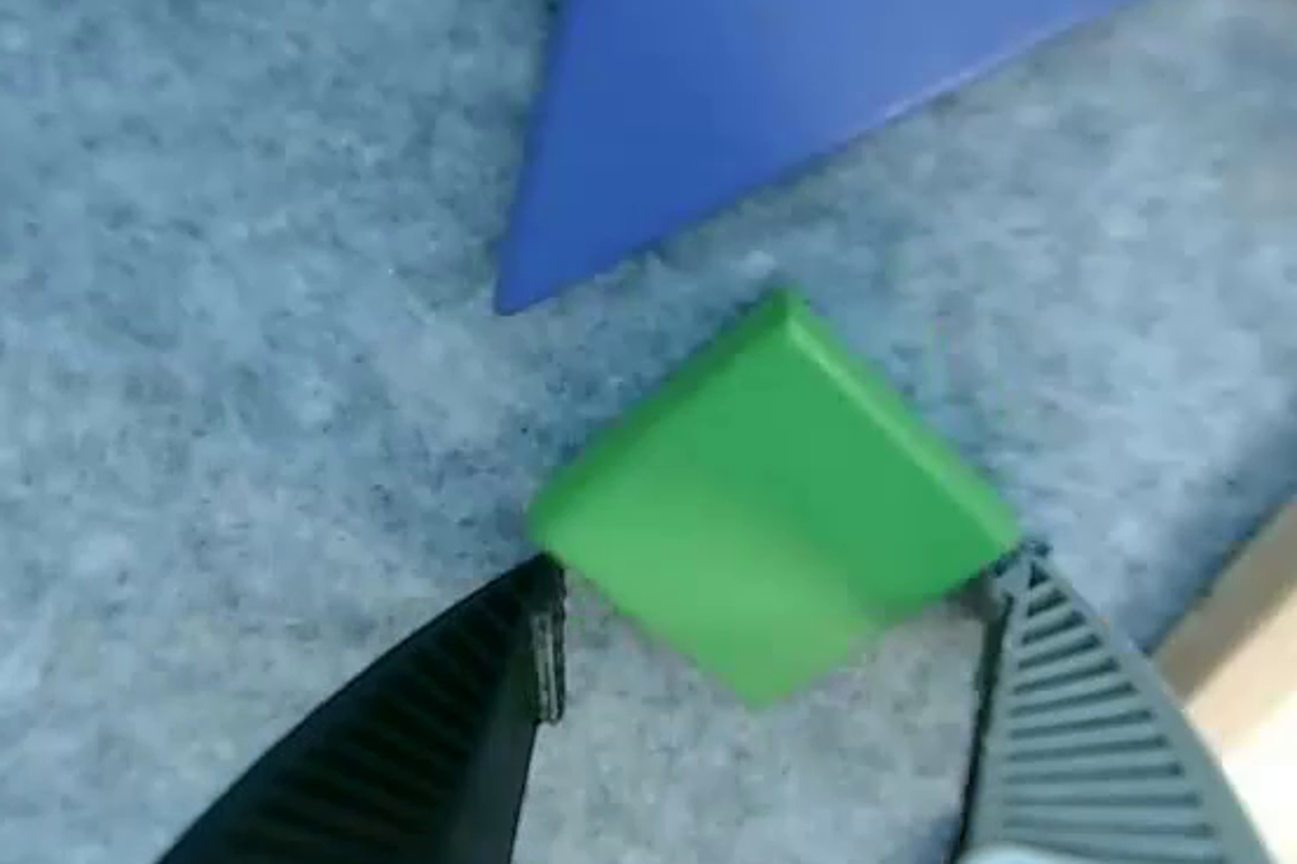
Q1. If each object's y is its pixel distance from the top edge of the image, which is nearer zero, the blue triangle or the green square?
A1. The blue triangle

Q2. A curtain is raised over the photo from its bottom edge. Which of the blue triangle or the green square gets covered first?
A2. The green square

